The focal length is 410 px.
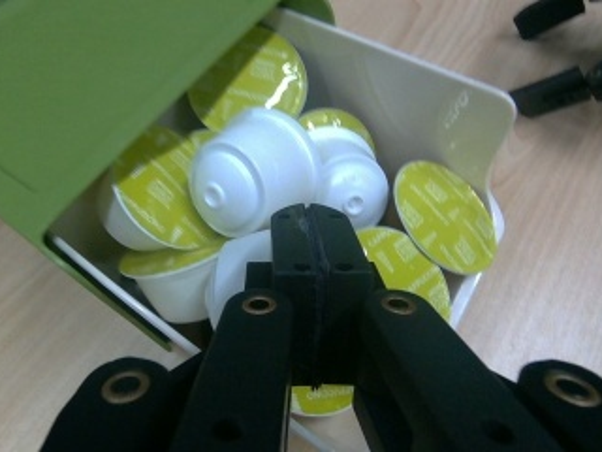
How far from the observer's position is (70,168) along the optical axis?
125 mm

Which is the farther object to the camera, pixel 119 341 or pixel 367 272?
pixel 119 341

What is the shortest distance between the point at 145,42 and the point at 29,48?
0.168 ft

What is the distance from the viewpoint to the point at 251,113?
6.22 inches

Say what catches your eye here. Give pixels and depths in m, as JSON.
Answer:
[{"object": "white capsule", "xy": [253, 183], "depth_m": 0.141}]

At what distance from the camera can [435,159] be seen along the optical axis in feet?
0.633

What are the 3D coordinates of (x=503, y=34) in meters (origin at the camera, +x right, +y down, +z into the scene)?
(0.159, -0.151, 0.336)

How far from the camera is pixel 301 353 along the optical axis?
0.281 feet

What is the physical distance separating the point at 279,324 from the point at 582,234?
0.248m

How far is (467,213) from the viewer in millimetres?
181

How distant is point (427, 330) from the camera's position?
0.232ft

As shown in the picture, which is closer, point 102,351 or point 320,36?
point 320,36

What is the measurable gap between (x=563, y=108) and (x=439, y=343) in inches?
10.72

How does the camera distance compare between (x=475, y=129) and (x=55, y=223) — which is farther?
(x=475, y=129)

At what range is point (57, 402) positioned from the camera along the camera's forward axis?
0.686 ft

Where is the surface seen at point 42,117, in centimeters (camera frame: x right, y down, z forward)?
(-9.2, -3.9, 13.8)

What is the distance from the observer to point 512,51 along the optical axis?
1.074 feet

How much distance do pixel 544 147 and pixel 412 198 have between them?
163mm
